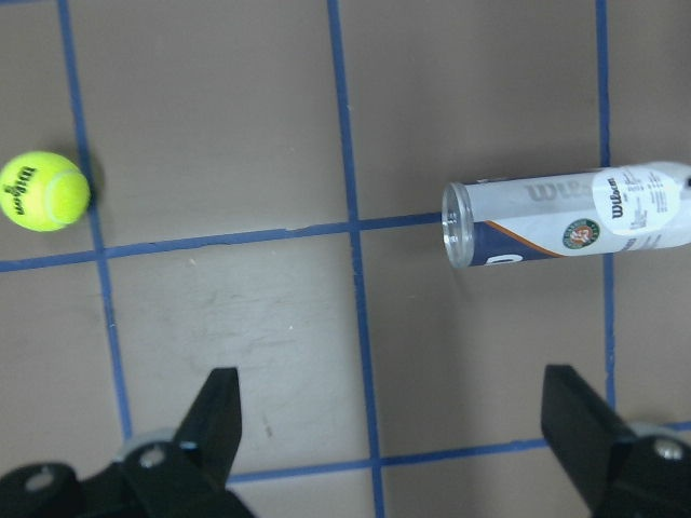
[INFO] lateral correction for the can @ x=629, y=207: right
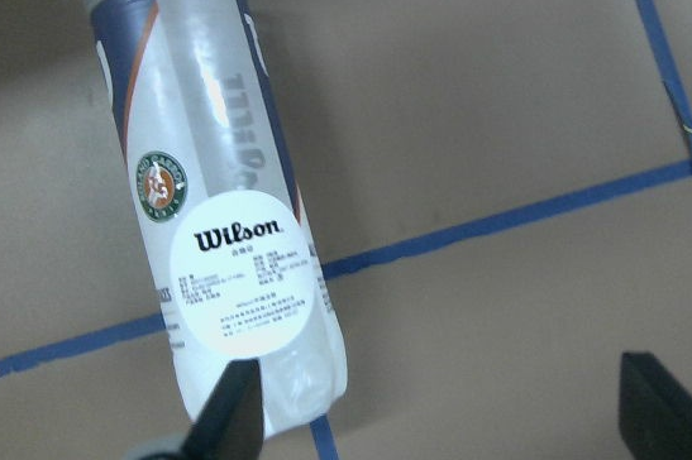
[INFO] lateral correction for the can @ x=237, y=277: left
